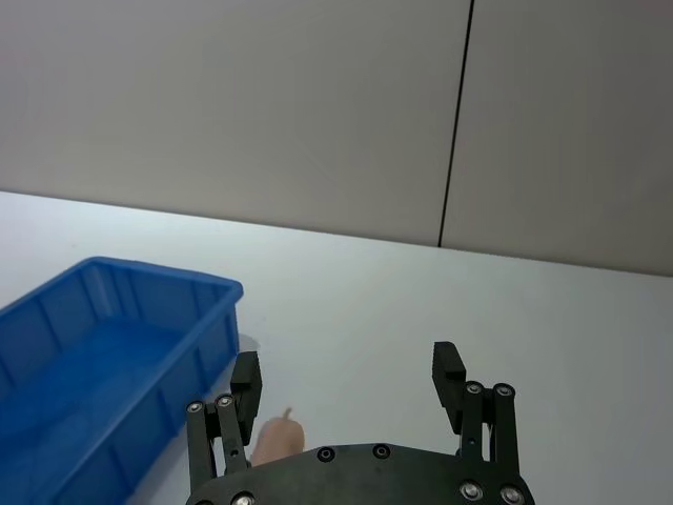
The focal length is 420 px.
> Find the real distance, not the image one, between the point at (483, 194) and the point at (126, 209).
~57.8 centimeters
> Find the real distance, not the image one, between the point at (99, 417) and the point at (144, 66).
~49.0 centimeters
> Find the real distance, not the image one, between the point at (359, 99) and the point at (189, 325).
~34.9 centimeters
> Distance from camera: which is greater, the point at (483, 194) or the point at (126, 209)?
The point at (126, 209)
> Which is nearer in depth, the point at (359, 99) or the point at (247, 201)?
The point at (359, 99)
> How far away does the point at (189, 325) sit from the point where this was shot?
~41.8 centimeters
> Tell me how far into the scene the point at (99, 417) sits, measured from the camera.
~33.5 centimeters
